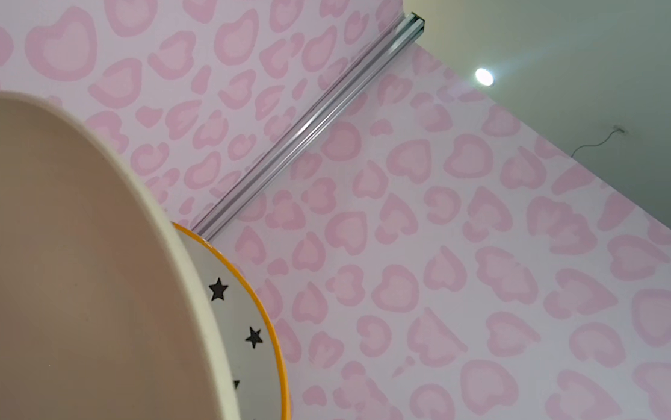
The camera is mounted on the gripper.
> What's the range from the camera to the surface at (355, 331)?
The range from the camera to the surface at (355, 331) is 67.2 centimeters.
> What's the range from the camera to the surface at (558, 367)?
The range from the camera to the surface at (558, 367) is 63.8 centimeters.
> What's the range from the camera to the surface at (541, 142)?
The range from the camera to the surface at (541, 142) is 72.1 centimeters.
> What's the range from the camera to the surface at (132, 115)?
The range from the camera to the surface at (132, 115) is 45.9 centimeters.
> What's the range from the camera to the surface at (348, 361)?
The range from the camera to the surface at (348, 361) is 66.2 centimeters.
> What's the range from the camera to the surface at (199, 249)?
The range from the camera to the surface at (199, 249) is 22.8 centimeters.
